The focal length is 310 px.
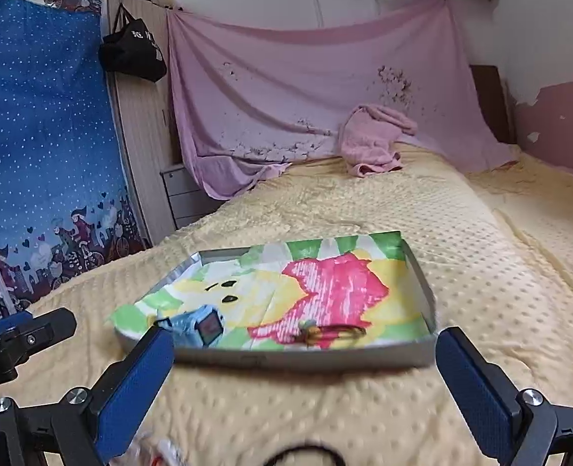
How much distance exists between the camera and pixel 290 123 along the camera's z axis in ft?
4.802

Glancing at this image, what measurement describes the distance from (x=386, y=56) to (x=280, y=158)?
2.818 ft

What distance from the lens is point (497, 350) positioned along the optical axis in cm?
22.5

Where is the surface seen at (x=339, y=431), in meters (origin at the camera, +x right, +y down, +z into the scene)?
(0.037, 0.144, 0.189)

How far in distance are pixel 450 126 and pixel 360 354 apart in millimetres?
1544

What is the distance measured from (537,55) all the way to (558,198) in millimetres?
823

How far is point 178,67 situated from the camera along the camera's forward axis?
1.570 m

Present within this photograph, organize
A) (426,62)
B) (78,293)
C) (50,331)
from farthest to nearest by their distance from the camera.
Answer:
(426,62) > (78,293) > (50,331)

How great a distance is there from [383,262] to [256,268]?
197mm

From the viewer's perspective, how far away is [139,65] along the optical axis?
1183mm

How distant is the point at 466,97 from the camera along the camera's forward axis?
1351 millimetres

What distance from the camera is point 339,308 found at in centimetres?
36.1

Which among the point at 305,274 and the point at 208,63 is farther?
the point at 208,63

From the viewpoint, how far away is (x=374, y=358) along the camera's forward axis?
240mm

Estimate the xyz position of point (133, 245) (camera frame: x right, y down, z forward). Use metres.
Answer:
(-0.689, 0.051, 1.280)

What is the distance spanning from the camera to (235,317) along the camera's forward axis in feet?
1.227

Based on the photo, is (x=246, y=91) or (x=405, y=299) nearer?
(x=405, y=299)

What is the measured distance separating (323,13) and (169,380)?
6.291 feet

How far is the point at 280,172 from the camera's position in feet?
4.362

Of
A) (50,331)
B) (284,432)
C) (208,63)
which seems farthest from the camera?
(208,63)

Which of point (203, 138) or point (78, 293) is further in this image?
point (203, 138)

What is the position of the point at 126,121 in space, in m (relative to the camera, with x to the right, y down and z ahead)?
(-0.787, -0.545, 1.309)

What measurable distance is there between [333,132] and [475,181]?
69.2 centimetres
